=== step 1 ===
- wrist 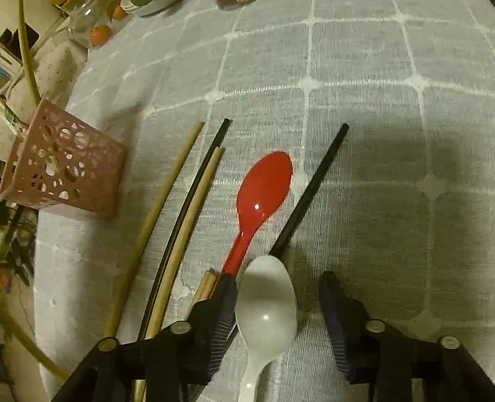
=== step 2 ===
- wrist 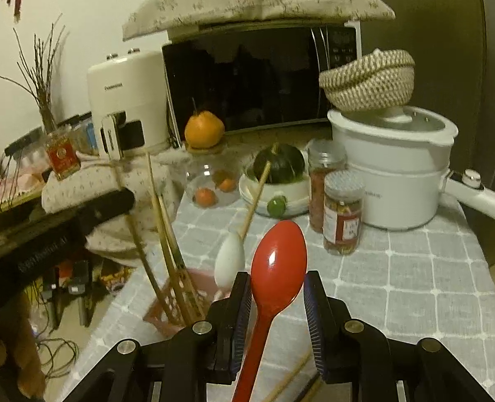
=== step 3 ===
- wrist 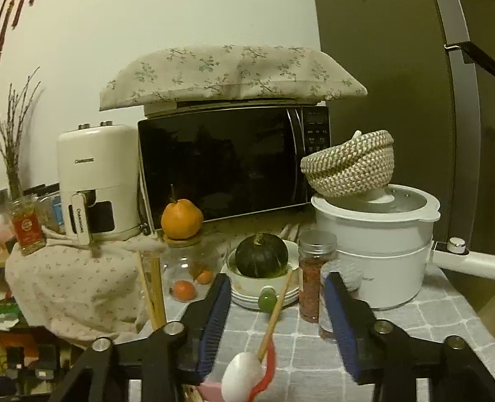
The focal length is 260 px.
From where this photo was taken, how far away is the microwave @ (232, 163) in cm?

about 54.8 cm

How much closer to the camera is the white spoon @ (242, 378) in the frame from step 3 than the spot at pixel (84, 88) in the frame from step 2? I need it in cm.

58.6 cm

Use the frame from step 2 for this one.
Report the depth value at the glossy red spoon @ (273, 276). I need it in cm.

about 11.1 cm

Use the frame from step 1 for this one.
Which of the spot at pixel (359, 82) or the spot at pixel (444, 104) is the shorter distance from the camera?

the spot at pixel (444, 104)

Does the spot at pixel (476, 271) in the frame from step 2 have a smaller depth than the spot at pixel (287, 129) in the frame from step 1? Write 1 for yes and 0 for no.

0

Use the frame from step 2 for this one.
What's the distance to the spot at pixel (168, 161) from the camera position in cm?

about 62.7 cm

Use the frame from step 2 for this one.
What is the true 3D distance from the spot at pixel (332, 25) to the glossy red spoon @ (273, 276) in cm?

about 58.5 cm

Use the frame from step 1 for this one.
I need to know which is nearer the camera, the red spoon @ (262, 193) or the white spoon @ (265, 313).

the white spoon

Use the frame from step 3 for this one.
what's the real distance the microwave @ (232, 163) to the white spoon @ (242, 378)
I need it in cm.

about 44.8 cm

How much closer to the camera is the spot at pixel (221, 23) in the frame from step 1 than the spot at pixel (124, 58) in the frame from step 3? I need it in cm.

49.3 cm

